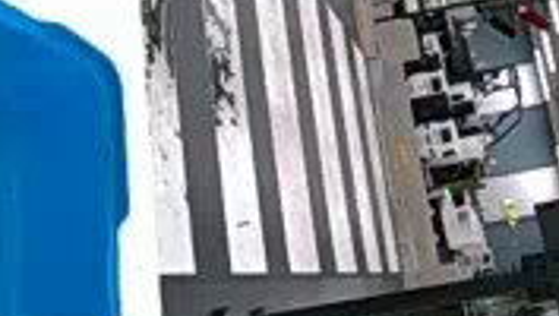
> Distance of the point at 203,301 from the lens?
2.50 metres
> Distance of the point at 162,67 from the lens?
2.54 metres
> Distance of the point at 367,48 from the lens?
6.95 metres
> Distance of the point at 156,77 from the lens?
2.49 metres
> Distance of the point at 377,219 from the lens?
5.87 metres
